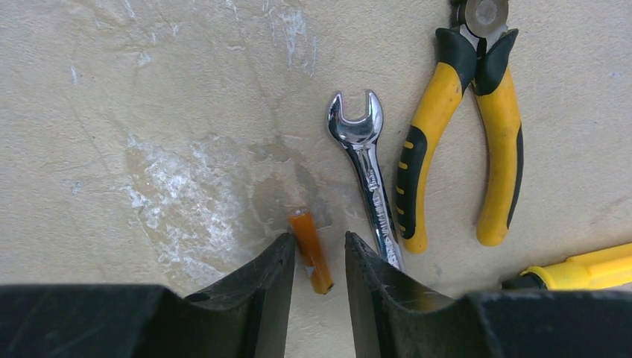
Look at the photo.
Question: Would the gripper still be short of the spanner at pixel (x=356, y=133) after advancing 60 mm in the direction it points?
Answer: No.

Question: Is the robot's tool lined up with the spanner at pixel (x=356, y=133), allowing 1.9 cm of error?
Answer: No.

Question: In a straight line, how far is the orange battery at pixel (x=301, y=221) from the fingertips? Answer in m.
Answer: About 0.01 m.

